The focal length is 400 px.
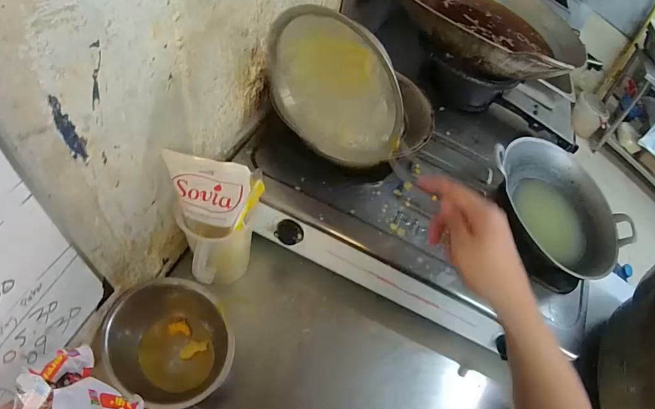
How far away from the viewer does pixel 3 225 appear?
9.86 inches

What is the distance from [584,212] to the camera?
0.645 m

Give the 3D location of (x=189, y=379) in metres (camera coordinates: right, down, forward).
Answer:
(-0.209, 0.267, 0.540)

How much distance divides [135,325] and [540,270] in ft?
2.283

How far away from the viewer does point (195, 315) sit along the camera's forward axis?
60.1 centimetres

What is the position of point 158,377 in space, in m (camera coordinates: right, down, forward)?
(-0.259, 0.266, 0.532)

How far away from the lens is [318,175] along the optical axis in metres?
0.680

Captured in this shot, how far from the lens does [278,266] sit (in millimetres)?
690

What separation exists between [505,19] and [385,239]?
765mm

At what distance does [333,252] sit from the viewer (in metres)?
0.659

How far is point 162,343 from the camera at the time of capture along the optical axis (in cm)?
56.6

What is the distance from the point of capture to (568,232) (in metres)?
0.608

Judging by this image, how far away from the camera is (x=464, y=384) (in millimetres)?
617

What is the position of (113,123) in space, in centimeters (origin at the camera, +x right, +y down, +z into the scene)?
(-21.4, -8.7, 35.6)

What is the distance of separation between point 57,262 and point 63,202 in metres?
0.066

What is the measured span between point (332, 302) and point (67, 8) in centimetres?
57.0
